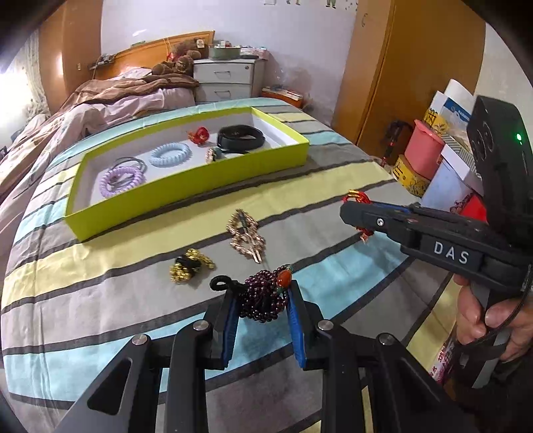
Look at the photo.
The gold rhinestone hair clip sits 169 mm from the camera.
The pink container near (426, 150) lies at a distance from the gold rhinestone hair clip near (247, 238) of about 900 mm.
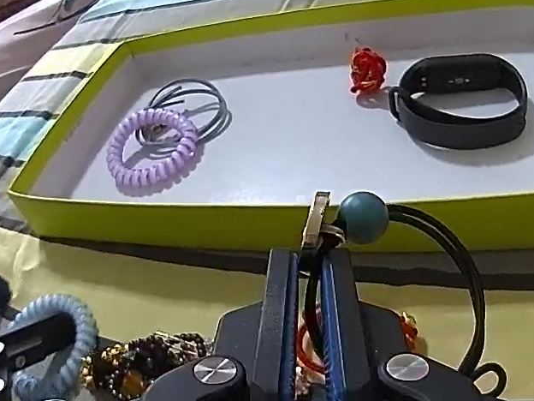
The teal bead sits 132 mm from the camera.
